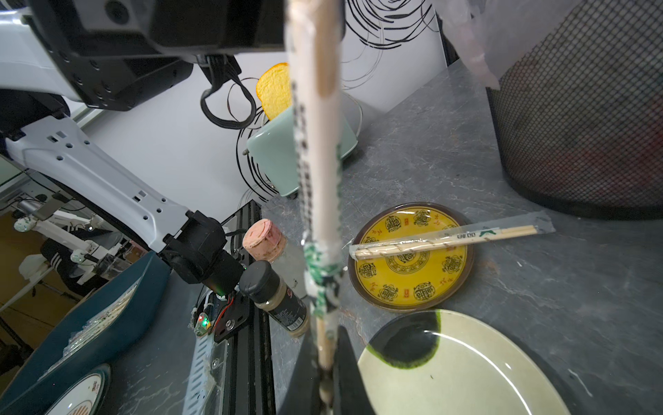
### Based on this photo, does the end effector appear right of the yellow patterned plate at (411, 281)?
no

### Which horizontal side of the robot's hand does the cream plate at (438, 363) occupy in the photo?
right

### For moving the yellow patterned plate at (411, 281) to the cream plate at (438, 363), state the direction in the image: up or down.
down

